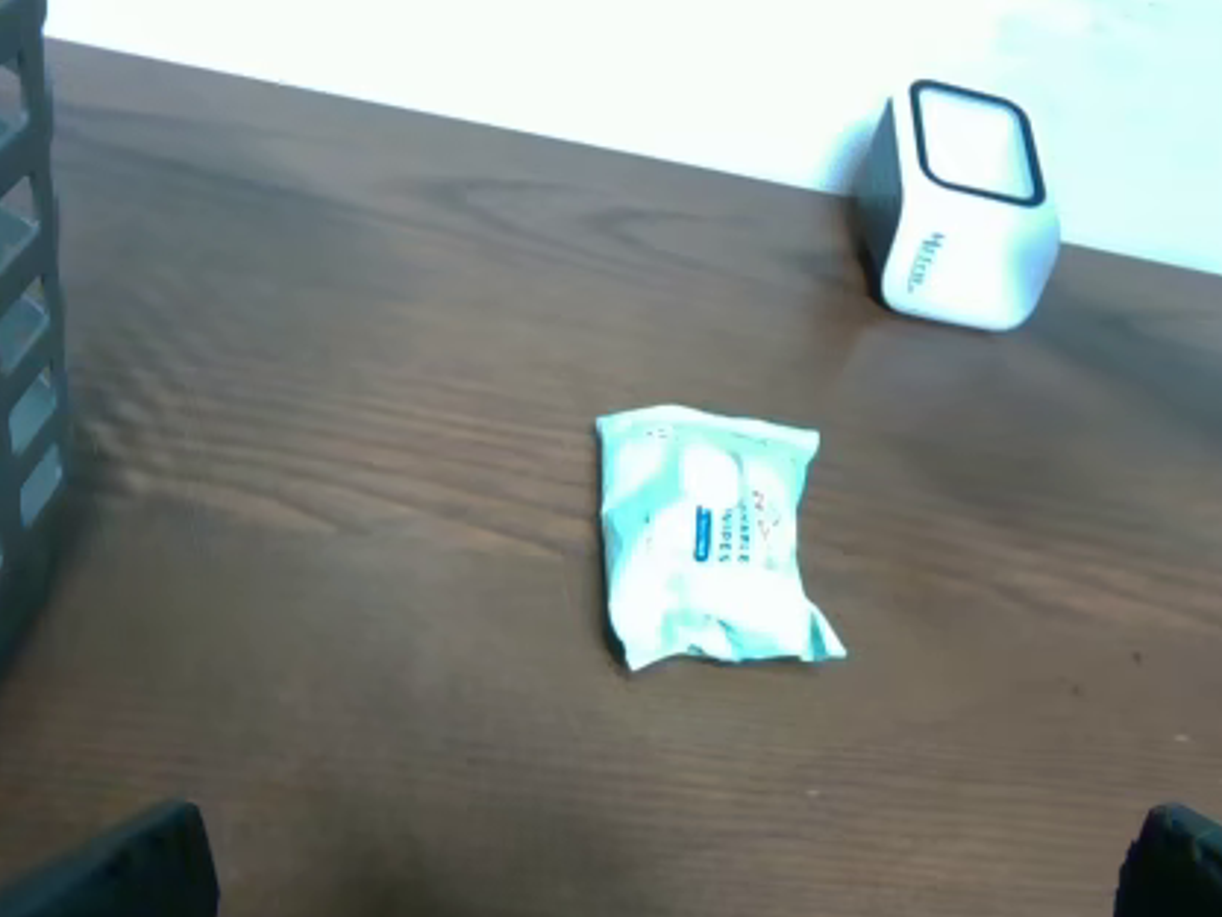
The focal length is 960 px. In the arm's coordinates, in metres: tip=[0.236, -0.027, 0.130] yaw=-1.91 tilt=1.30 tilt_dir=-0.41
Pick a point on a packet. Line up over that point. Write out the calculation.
Packet: at (703, 474)
Where the gripper would land: below the image
Error right in the image ≈ 0.041 m
Error up in the image ≈ 0.198 m
Image right, in the arm's axes = (cos(yaw), sin(yaw)) = (cos(-1.91), sin(-1.91)) = (-0.333, -0.943)
Image up, in the arm's axes = (-sin(yaw), cos(yaw)) = (0.943, -0.333)
Move = error right × image right + error up × image up = 0.041 × (-0.333, -0.943) + 0.198 × (0.943, -0.333) = (0.173, -0.105) m
Target = tip + move = (0.236, -0.027) + (0.173, -0.105) = (0.409, -0.132) m
Length of the move = √(0.173² + (-0.105)²) = 0.202 m
Lined up before moving (within 0.02 m)? 0.202 ≥ 0.02, so no
